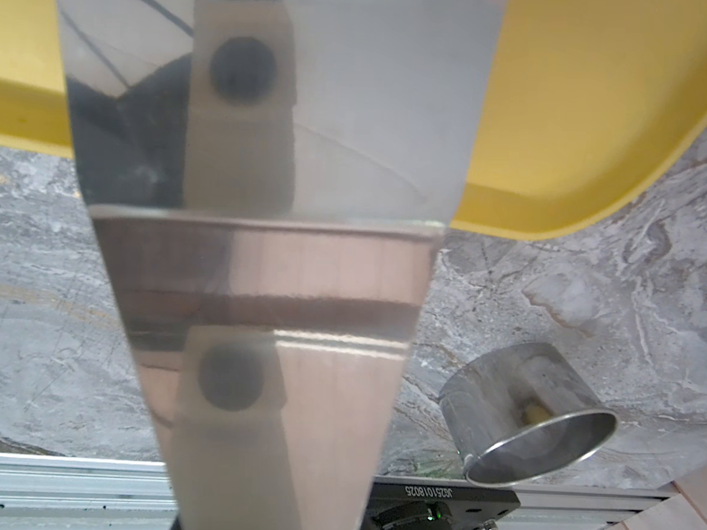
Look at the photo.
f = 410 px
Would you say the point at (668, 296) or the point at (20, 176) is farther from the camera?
The point at (668, 296).
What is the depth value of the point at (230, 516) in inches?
Around 2.3 inches.
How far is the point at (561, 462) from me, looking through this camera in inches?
Around 9.8 inches.
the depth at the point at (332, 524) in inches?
Around 2.5 inches.
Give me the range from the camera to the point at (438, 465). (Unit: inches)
Around 12.0 inches.
